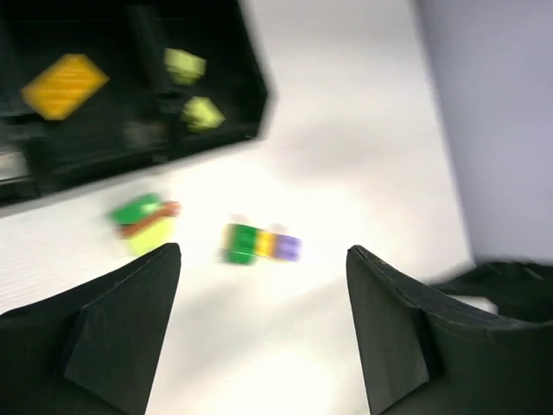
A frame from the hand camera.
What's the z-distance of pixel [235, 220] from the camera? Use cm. 43.1
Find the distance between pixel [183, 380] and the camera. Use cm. 38.4
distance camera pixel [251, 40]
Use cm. 37.9
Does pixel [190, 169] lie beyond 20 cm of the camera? yes
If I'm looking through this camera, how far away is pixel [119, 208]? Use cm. 33.1
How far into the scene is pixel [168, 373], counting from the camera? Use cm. 37.5
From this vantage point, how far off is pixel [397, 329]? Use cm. 8.5
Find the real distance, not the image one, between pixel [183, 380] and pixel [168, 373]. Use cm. 2.1
